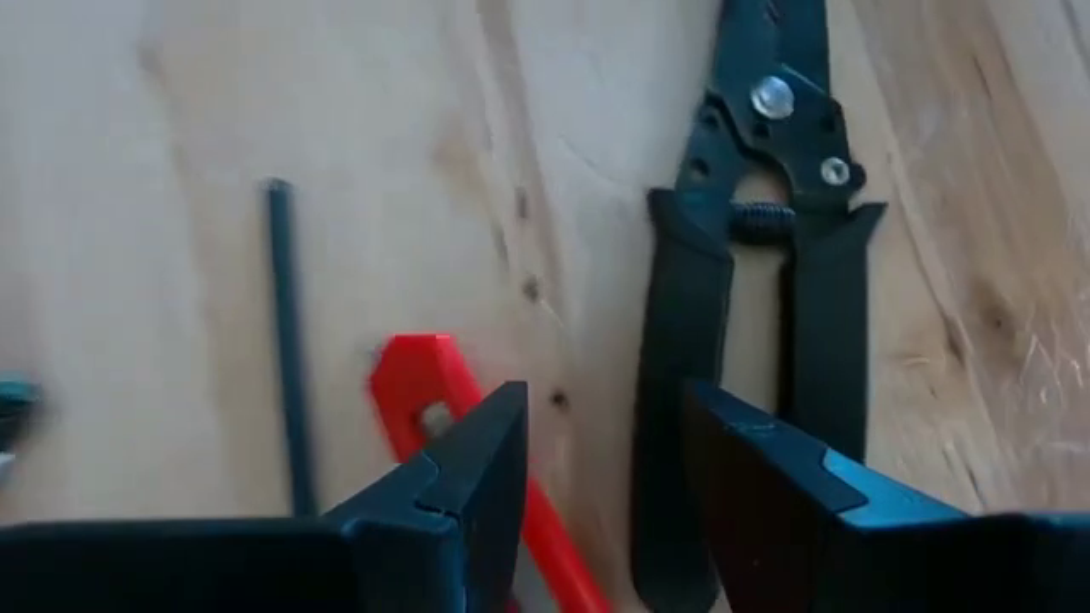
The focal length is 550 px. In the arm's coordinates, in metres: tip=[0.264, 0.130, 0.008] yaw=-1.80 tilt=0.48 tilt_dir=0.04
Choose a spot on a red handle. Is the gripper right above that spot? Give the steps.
Red handle: pixel (421, 377)
Going straight down, the gripper lands at: (611, 396)
Error right in the image ≈ -0.042 m
Error up in the image ≈ 0.005 m
Image right, in the arm's axes = (cos(yaw), sin(yaw)) = (cos(-1.80), sin(-1.80)) = (-0.227, -0.974)
Image up, in the arm's axes = (-sin(yaw), cos(yaw)) = (0.974, -0.227)
Move = error right × image right + error up × image up = -0.042 × (-0.227, -0.974) + 0.005 × (0.974, -0.227) = (0.014, 0.040) m
Goal = tip + move = (0.264, 0.130) + (0.014, 0.040) = (0.278, 0.170) m
Length of the move = √(0.014² + 0.040²) = 0.042 m
Lined up (within 0.02 m)? 0.042 ≥ 0.02, so no
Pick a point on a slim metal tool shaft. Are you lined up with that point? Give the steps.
Slim metal tool shaft: pixel (278, 188)
Going straight down, the gripper lands at: (611, 396)
Error right in the image ≈ -0.085 m
Error up in the image ≈ 0.052 m
Image right, in the arm's axes = (cos(yaw), sin(yaw)) = (cos(-1.80), sin(-1.80)) = (-0.227, -0.974)
Image up, in the arm's axes = (-sin(yaw), cos(yaw)) = (0.974, -0.227)
Move = error right × image right + error up × image up = -0.085 × (-0.227, -0.974) + 0.052 × (0.974, -0.227) = (0.070, 0.071) m
Goal = tip + move = (0.264, 0.130) + (0.070, 0.071) = (0.334, 0.201) m
Length of the move = √(0.070² + 0.071²) = 0.100 m
Lined up (within 0.02 m)? 0.100 ≥ 0.02, so no
